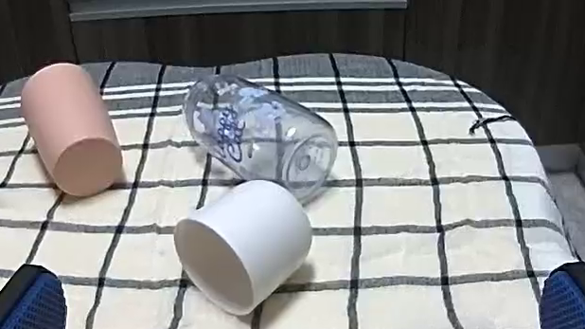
Query: The paper cup at [238, 246] less wide than 20 cm?
Result: Yes.
Query: Measure how far the paper cup at [238, 246] and the pink cup at [64, 113] are from each other.
Result: 21.0 cm.
Query: Tell me the distance from the viewpoint to the paper cup at [238, 246].
Result: 31.3 cm.
